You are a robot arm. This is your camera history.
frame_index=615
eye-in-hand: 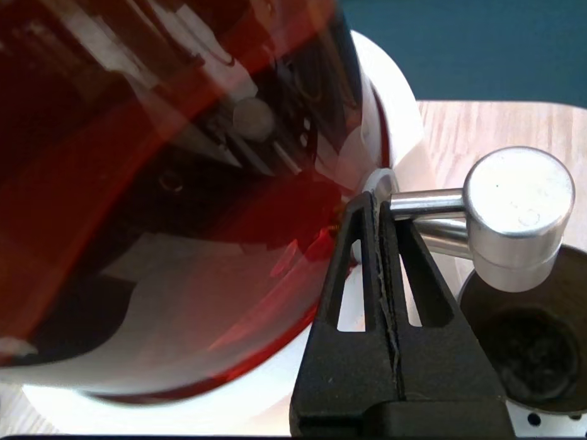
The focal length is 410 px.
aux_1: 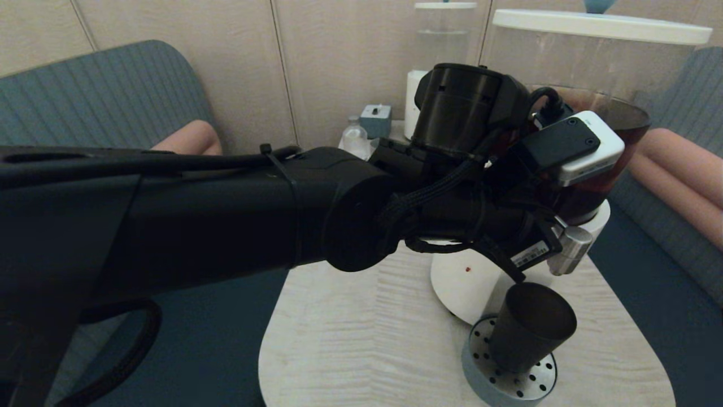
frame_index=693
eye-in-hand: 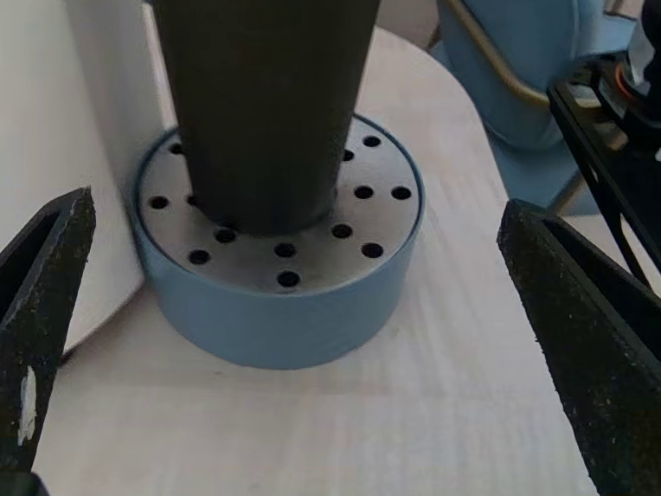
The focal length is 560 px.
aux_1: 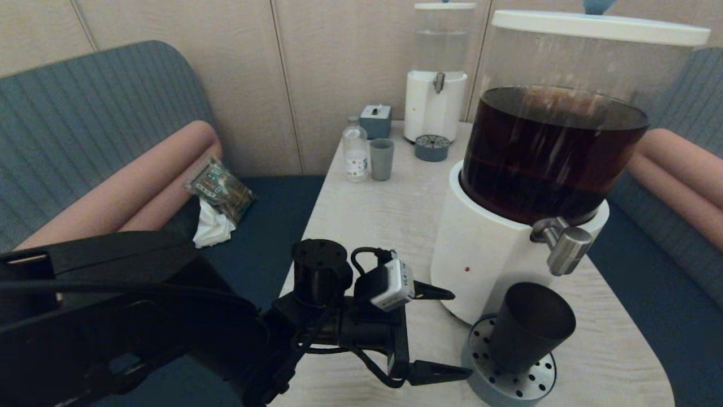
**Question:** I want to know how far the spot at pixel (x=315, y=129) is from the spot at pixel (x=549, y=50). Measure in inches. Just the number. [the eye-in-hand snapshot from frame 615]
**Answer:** 33.8

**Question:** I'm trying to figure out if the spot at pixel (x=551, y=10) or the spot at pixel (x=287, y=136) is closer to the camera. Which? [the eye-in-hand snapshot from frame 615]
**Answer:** spot at pixel (x=287, y=136)

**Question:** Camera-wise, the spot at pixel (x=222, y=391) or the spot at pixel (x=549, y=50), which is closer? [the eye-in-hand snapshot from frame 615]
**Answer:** spot at pixel (x=222, y=391)

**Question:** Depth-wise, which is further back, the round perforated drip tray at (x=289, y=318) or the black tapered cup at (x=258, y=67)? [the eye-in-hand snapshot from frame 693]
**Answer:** round perforated drip tray

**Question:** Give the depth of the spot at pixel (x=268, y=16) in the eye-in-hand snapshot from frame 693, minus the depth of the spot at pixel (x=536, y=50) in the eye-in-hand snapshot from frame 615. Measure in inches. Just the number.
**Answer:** -24.0

